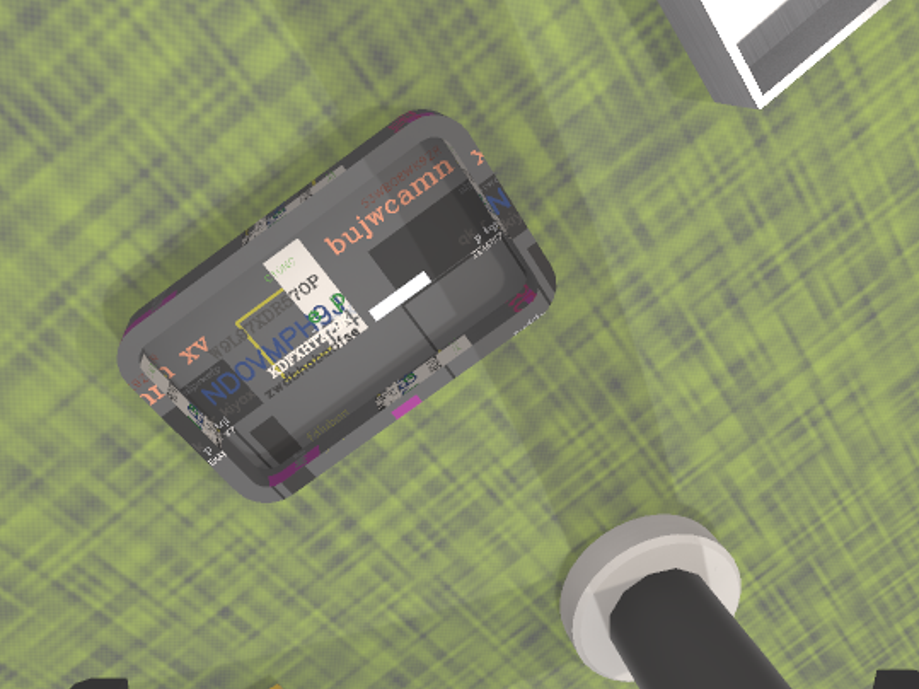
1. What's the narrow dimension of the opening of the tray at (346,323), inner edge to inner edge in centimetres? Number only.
7.5
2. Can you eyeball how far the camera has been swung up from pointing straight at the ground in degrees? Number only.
26
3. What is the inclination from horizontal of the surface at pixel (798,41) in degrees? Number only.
90
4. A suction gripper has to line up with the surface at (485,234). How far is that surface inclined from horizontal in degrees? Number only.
0
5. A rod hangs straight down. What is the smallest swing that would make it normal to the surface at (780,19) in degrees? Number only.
0
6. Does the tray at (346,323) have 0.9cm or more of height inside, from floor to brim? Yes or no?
Yes
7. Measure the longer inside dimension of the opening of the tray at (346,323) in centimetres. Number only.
13.6
